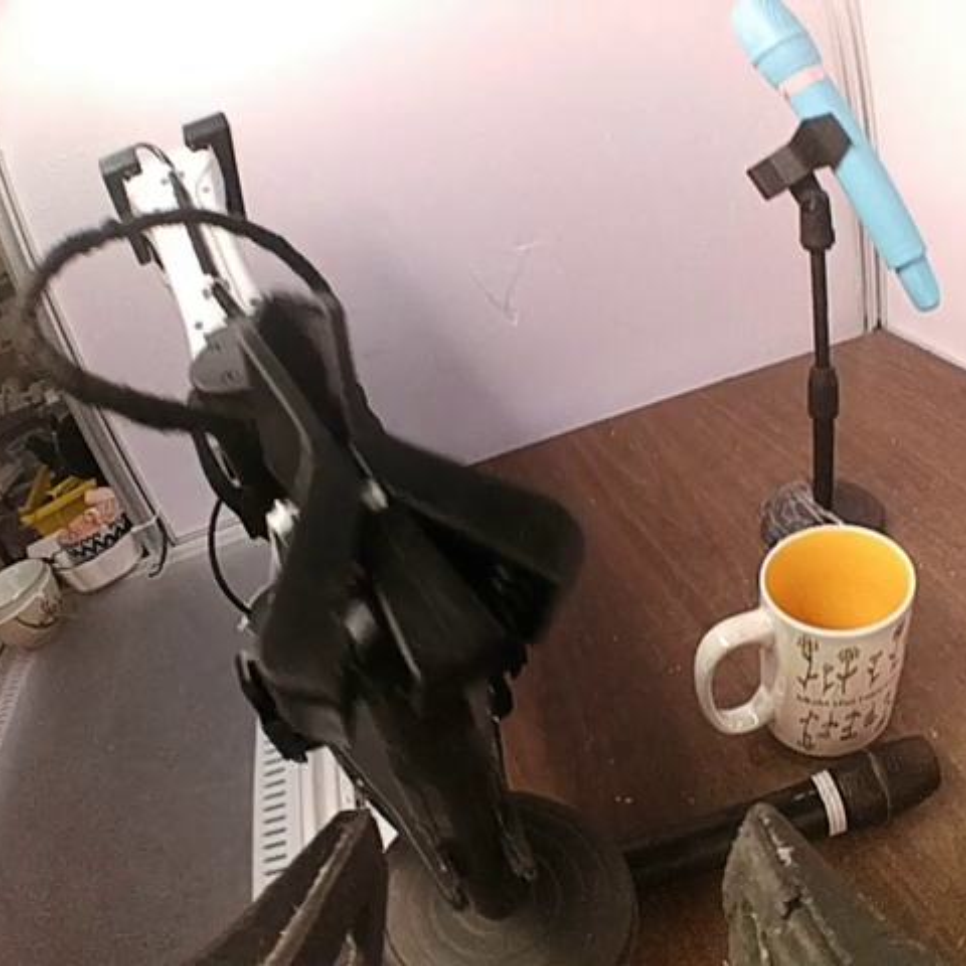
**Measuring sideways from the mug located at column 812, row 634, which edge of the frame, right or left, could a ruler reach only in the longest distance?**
left

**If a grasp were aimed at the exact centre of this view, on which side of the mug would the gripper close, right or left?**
left

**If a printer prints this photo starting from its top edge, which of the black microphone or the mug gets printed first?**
the mug

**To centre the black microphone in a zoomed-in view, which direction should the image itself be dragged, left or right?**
left

